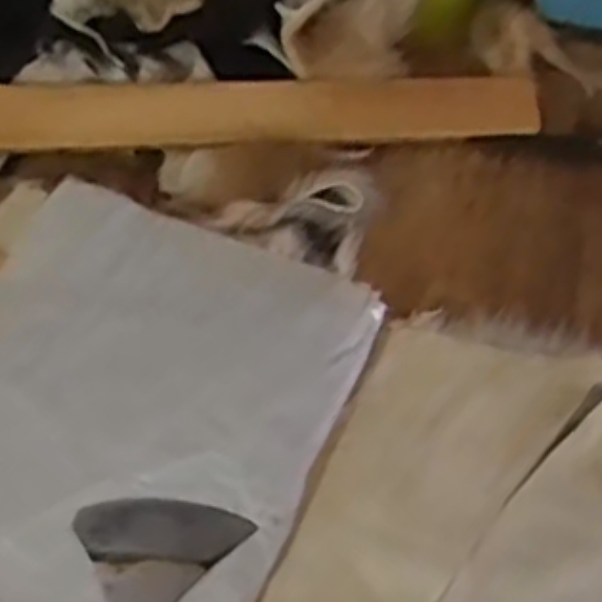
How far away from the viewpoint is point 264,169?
706mm

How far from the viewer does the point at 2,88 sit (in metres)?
0.75

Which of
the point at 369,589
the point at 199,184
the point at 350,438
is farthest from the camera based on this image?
the point at 199,184

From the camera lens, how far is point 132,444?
0.57 metres

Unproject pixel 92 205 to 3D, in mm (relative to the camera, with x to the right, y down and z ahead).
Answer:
(-125, -56, 685)

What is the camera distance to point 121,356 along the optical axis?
1.988ft

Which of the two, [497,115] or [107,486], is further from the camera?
[497,115]

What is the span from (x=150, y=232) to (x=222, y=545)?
20.6 centimetres

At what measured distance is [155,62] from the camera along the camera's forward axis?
779mm

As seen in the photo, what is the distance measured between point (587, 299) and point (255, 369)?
0.725 ft

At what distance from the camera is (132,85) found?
2.472 feet

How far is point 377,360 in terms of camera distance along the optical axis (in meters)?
0.62

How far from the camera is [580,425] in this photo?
599 millimetres

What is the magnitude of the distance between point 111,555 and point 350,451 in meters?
0.14

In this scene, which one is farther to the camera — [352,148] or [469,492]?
[352,148]

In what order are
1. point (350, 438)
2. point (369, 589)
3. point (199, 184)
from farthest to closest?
point (199, 184)
point (350, 438)
point (369, 589)

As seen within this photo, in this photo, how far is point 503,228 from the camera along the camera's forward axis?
70.0 centimetres

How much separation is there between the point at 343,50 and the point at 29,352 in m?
0.31

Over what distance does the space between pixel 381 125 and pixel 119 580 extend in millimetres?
376

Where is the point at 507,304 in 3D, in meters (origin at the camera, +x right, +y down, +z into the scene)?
(0.128, 0.002, 0.668)

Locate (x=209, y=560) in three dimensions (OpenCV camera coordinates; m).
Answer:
(-0.045, 0.129, 0.535)

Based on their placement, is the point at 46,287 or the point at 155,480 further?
the point at 46,287

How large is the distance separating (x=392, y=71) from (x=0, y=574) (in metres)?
0.43
